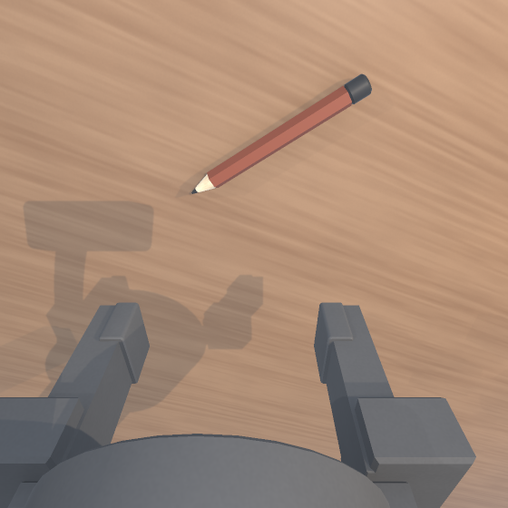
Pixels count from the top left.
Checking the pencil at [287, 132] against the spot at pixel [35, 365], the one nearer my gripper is the pencil at [287, 132].
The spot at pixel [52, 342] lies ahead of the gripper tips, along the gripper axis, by 7.0 centimeters.
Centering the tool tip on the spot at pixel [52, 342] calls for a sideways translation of 13.7 centimeters left.
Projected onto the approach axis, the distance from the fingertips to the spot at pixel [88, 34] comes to 7.7 centimeters.
